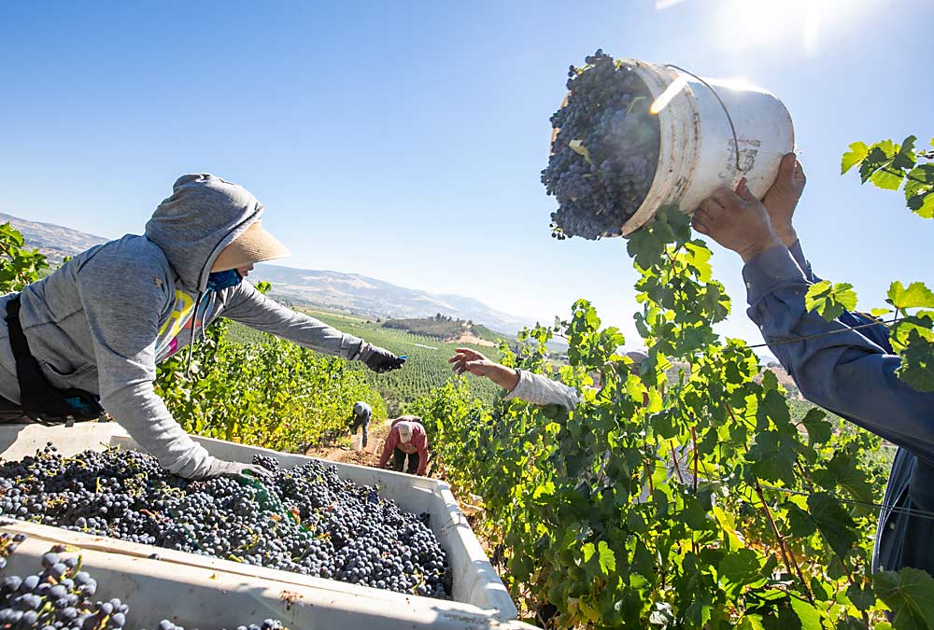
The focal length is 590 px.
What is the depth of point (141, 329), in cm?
133.7
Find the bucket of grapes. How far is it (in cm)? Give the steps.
Pixel: (656, 144)
Edge pixels: (542, 172), (790, 118)
Apparent span = sqrt((790 - 542)^2 + (172 - 118)^2) = 254 px
Real span: about 41.0 cm
Depth = focal length * real span / apparent span = 590 * 41.0 / 254 = 95.2 cm
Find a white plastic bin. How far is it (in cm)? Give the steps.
Pixel: (710, 137)
Edge pixels: (622, 229), (783, 105)
Apparent span = sqrt((783 - 622)^2 + (229 - 105)^2) = 203 px
Real span: about 32.1 cm
Depth = focal length * real span / apparent span = 590 * 32.1 / 203 = 93.3 cm
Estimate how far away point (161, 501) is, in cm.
132.0
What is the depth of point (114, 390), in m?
1.296
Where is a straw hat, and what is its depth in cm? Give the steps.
Pixel: (250, 249)
Edge pixels: (214, 261), (277, 241)
Apparent span = sqrt((277 - 214)^2 + (261 - 241)^2) = 66 px
Real span: about 17.2 cm
Depth = focal length * real span / apparent span = 590 * 17.2 / 66 = 153.8 cm
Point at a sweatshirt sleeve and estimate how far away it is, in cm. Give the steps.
Pixel: (134, 358)
Edge pixels: (100, 252), (171, 470)
Apparent span = sqrt((171 - 100)^2 + (470 - 252)^2) = 229 px
Real span: about 51.6 cm
Depth = focal length * real span / apparent span = 590 * 51.6 / 229 = 132.9 cm
